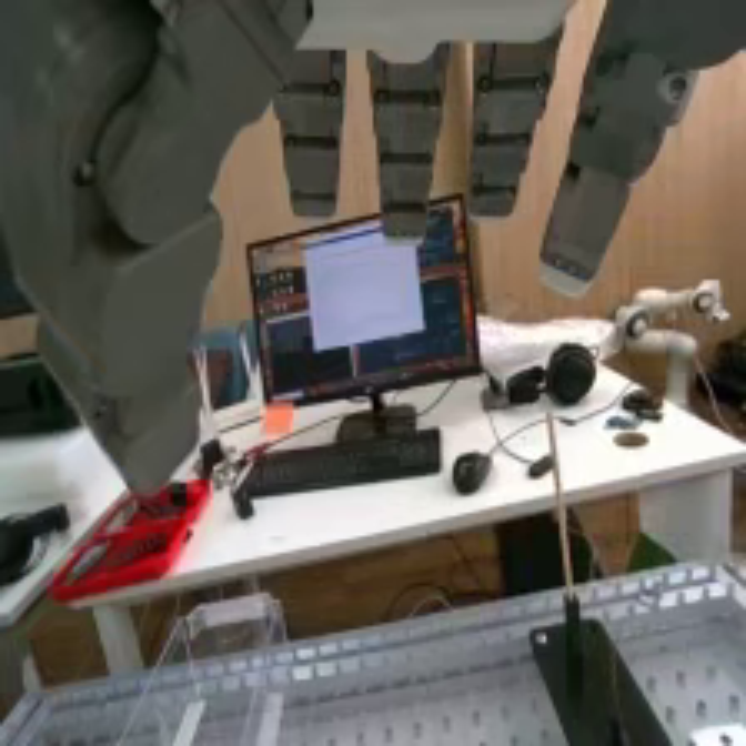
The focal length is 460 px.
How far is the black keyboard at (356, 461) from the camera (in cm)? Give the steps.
True size ≈ 42.6 cm
Endpoints: (236, 490), (437, 443)
Size in pixels = √((437 - 236)² + (490 - 443)²) = 206 px
Distance from the camera = focal length × true size / size in pixels = 460 × 42.6 / 206 = 95.1 cm
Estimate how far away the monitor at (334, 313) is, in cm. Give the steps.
True size ≈ 52.2 cm
Endpoints: (258, 325), (472, 294)
Size in pixels = √((472 - 258)² + (325 - 294)²) = 216 px
Distance from the camera = focal length × true size / size in pixels = 460 × 52.2 / 216 = 111.2 cm
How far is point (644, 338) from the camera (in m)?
2.395
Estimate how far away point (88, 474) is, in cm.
103.9
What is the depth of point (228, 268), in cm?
271.8
